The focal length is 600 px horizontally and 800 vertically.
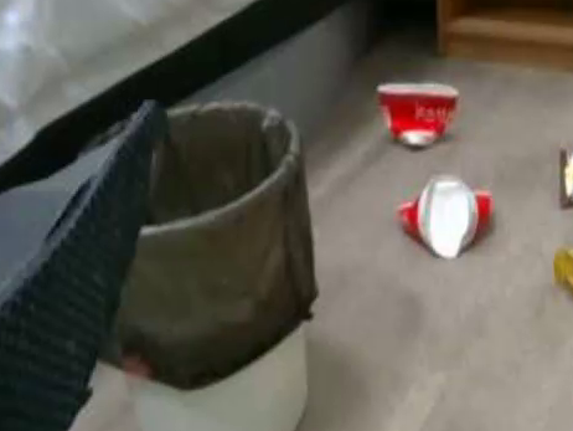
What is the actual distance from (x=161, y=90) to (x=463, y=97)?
712mm

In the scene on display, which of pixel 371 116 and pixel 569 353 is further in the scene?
pixel 371 116

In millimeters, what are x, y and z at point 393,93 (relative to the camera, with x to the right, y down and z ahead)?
(219, -184, 1203)

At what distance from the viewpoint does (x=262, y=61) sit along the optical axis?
45.90 inches

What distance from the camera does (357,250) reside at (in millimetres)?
984

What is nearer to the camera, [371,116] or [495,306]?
[495,306]

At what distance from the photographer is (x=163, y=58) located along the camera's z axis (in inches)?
38.42

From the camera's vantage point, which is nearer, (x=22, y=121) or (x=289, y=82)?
(x=22, y=121)

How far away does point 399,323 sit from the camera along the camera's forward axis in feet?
2.737

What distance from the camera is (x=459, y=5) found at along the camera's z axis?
1575 mm

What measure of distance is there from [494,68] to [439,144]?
1.234ft

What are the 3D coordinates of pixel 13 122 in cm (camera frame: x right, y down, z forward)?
(-32.5, -8.6, 78.2)

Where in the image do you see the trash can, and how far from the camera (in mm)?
[218, 297], 592 mm

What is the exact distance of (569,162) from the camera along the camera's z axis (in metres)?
0.977

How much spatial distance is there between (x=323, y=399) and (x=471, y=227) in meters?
0.327

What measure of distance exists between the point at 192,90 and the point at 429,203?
1.379 feet

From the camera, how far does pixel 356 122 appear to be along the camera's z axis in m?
1.347

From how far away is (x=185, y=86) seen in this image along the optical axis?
1.025 metres
